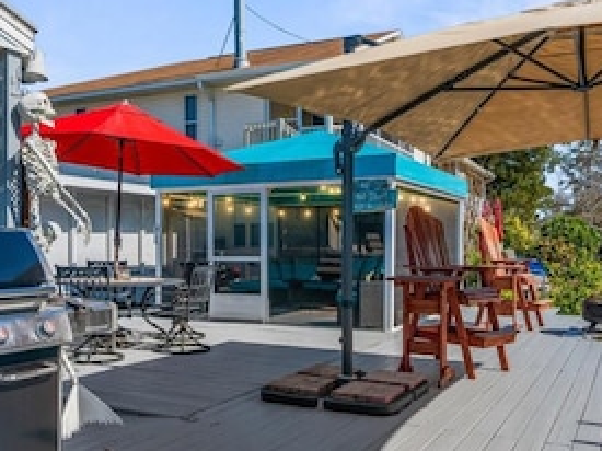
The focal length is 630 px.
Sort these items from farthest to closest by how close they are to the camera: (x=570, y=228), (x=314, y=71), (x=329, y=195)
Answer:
1. (x=570, y=228)
2. (x=329, y=195)
3. (x=314, y=71)

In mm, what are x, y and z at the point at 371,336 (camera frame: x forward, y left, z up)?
(7996, -880, -1427)

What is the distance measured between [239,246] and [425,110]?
198 inches

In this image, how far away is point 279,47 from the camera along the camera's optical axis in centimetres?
1937

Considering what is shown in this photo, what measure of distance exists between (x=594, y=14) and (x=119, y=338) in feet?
19.6

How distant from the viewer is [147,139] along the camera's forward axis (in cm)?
570

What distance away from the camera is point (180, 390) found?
4.94 m

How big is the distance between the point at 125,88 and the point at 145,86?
729 mm

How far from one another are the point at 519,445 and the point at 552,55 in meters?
2.67

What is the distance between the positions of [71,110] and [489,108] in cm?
1573

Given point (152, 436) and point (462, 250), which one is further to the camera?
point (462, 250)

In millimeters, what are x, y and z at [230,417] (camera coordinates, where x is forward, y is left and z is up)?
(4212, 486, -1315)

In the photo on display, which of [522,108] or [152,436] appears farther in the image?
[522,108]

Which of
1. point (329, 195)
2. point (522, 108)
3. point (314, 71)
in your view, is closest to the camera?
point (314, 71)

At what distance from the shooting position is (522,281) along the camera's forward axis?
9496 mm

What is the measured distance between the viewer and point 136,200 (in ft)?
52.7

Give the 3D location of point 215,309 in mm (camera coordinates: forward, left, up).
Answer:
(9428, 1314, -1294)

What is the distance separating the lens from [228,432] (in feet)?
12.7

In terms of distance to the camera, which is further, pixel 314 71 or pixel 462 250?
pixel 462 250

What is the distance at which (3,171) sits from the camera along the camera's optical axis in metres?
3.45

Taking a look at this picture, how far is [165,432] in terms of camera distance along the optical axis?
3872mm

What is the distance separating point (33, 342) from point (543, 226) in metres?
16.1

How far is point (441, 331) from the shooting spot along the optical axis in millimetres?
5270
